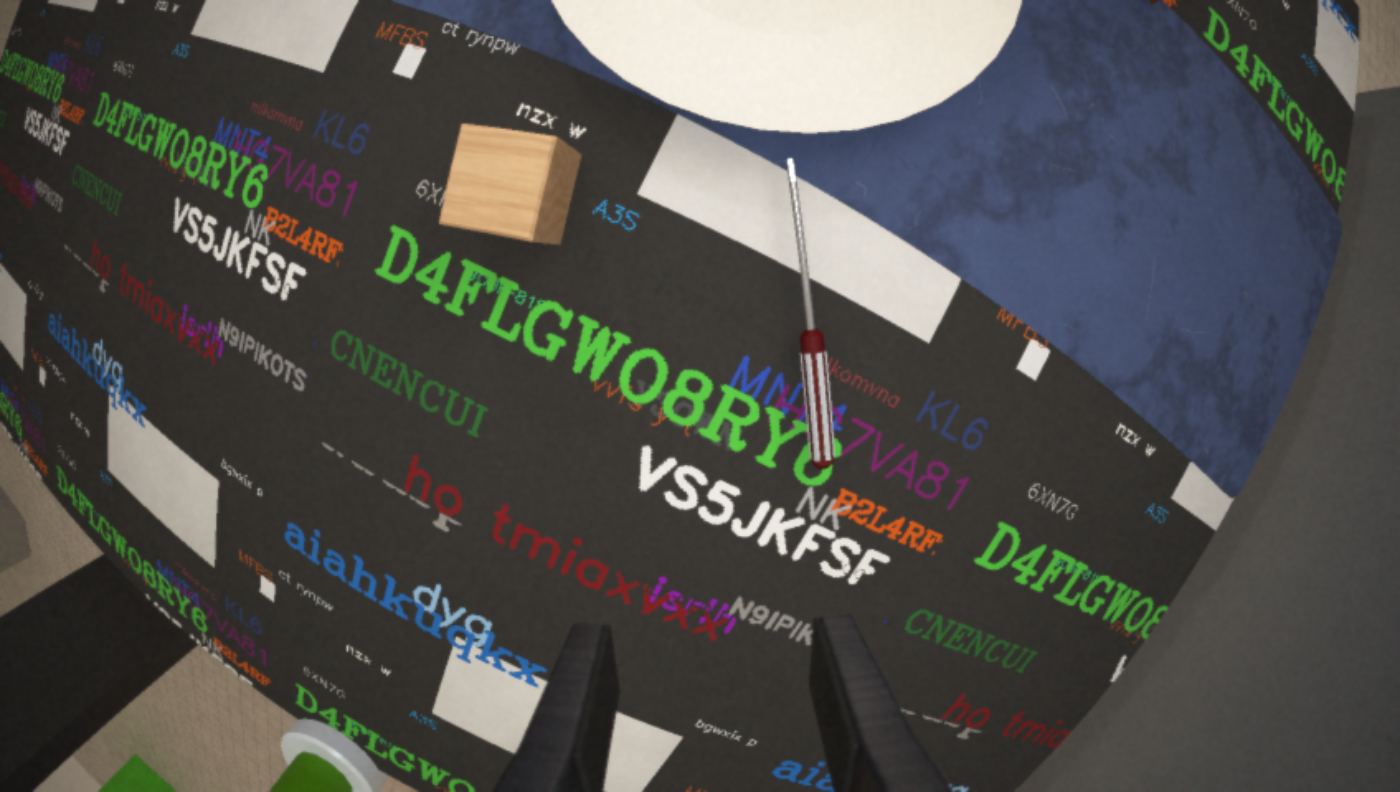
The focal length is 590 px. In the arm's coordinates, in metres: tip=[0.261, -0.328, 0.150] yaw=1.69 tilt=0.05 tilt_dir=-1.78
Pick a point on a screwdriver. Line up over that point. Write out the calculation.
Screwdriver: at (813, 355)
Where the gripper would land: (722, 399)
Gap right in the picture ≈ 0.039 m
Gap up in the picture ≈ 0.022 m
Picture right, in the arm's axes = (cos(yaw), sin(yaw)) = (cos(1.69), sin(1.69)) = (-0.119, 0.993)
Picture up, in the arm's axes = (-sin(yaw), cos(yaw)) = (-0.993, -0.119)
Move = gap right × picture right + gap up × picture up = 0.039 × (-0.119, 0.993) + 0.022 × (-0.993, -0.119) = (-0.026, 0.036) m
Target = tip + move = (0.261, -0.328) + (-0.026, 0.036) = (0.235, -0.292) m
Length of the move = √((-0.026)² + 0.036²) = 0.044 m
Lined up already (within 0.02 m)? 0.044 ≥ 0.02, so no
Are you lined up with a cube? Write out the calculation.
Cube: at (510, 183)
Where the gripper would land: (722, 399)
Gap right in the picture ≈ -0.077 m
Gap up in the picture ≈ 0.096 m
Picture right, in the arm's axes = (cos(yaw), sin(yaw)) = (cos(1.69), sin(1.69)) = (-0.119, 0.993)
Picture up, in the arm's axes = (-sin(yaw), cos(yaw)) = (-0.993, -0.119)
Move = gap right × picture right + gap up × picture up = -0.077 × (-0.119, 0.993) + 0.096 × (-0.993, -0.119) = (-0.086, -0.088) m
Target = tip + move = (0.261, -0.328) + (-0.086, -0.088) = (0.175, -0.416) m
Length of the move = √((-0.086)² + (-0.088)²) = 0.123 m
Lined up (within 0.02 m)? 0.123 ≥ 0.02, so no
